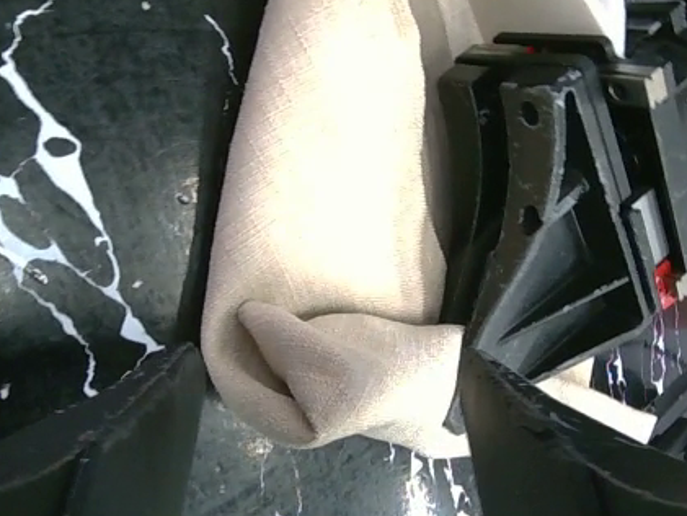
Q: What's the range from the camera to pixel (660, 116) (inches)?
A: 7.0
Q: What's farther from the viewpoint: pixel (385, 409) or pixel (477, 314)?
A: pixel (477, 314)
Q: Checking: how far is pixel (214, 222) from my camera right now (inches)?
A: 7.0
